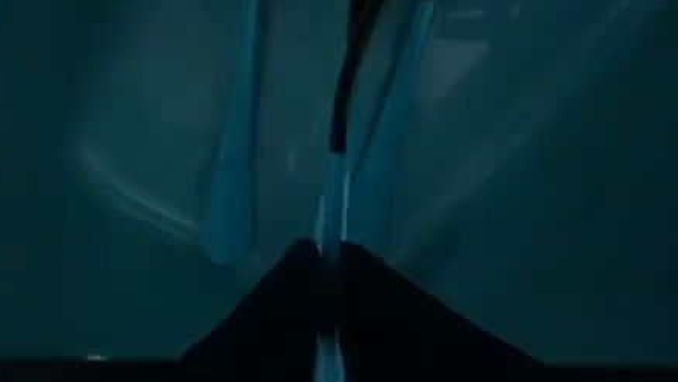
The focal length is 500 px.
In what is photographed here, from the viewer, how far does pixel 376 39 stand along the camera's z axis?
136 millimetres

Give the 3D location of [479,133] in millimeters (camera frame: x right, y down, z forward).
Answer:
(41, -17, 152)

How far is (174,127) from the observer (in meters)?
0.151

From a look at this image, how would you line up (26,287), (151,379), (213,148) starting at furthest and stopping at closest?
(213,148)
(26,287)
(151,379)

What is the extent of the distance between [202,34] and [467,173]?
0.295ft

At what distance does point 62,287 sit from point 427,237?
0.114 m

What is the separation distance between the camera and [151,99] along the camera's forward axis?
0.145 m

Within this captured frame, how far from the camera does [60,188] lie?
5.71 inches

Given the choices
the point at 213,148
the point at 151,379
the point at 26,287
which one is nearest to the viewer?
the point at 151,379

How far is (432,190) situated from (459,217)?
1.3cm

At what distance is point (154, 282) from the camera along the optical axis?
6.20 inches

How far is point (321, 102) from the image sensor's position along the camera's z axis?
0.481ft

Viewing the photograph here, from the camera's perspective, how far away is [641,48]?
136mm

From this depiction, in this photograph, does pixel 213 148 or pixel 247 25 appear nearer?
pixel 247 25

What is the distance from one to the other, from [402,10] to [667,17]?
2.58 inches

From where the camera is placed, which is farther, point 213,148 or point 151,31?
point 213,148

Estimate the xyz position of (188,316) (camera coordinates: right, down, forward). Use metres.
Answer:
(-0.049, 0.041, 0.158)

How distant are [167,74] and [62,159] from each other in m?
0.043

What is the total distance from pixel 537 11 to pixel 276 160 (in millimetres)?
84

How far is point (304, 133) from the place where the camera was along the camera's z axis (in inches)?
6.01

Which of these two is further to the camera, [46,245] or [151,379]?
[46,245]

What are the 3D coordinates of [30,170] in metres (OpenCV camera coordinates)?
(-0.088, -0.006, 0.133)

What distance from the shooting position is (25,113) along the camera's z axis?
0.401 feet
